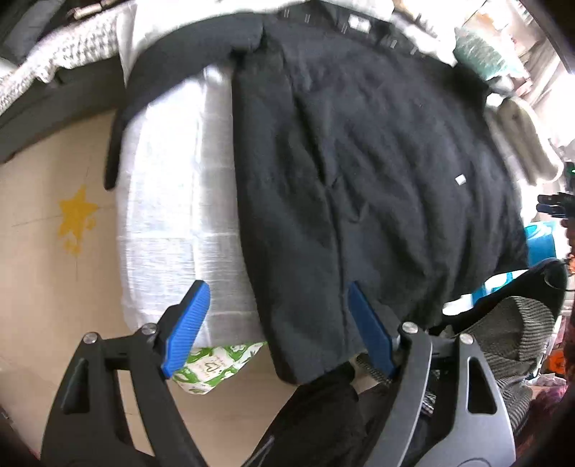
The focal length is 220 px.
Q1. Could you estimate how far the large black garment at (x=359, y=161) is from the camera in centimetres?
A1. 21.5 cm

Q2. So how far is the large black garment at (x=359, y=161) from the white checked bed cover at (x=173, y=215) in centimetres?
A2. 19.4 cm

Q3. From this vantage point, how far off is the white checked bed cover at (x=173, y=215) in centimetres?
A3. 19.1 cm

Q4. Determine the distance from point (x=249, y=266) to point (x=390, y=180). Measure in centimetres.
A4. 16.9 cm

Q5. In this picture, how far from the camera is point (x=280, y=148) in centimetres?
A5. 20.8 cm

Q6. I need the actual distance from point (x=242, y=220) to point (x=216, y=159), not the on-screen one. Measure in centimetres.
A6. 7.1 cm

Q7. depth of point (x=216, y=159)
Measure in centimetres.
A7. 21.2 cm

Q8. How far is point (x=390, y=180) from where the picture was taken in centimetres?
A8. 21.2 cm

